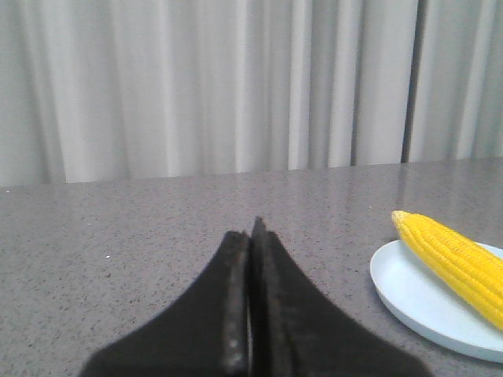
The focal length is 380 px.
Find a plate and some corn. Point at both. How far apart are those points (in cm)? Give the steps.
Plate: at (409, 290), depth ~ 38.9 cm
Corn: at (457, 254), depth ~ 36.9 cm
Gap across the image ~ 5.5 cm
Depth gap = 38.9 - 36.9 = 2.0 cm
Distance = sqrt(gap across the image**2 + depth gap**2) = sqrt(5.5**2 + 2.0**2) = 5.9 cm
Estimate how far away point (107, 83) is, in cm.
67.8
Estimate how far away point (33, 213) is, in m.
0.584
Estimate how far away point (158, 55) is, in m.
0.667
